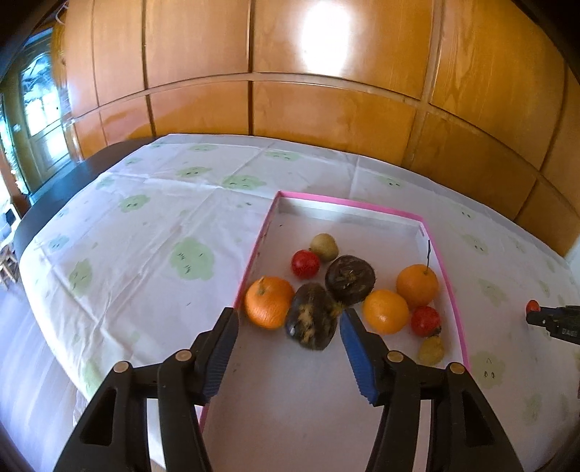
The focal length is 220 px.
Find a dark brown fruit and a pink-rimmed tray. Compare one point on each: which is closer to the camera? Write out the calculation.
Dark brown fruit: pixel (312, 317), depth ≈ 13.4 cm
Pink-rimmed tray: pixel (440, 271), depth ≈ 18.6 cm
Comparison: 13.4 < 18.6
Answer: dark brown fruit
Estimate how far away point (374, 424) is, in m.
0.12
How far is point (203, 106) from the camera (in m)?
0.47
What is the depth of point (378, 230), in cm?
25.7
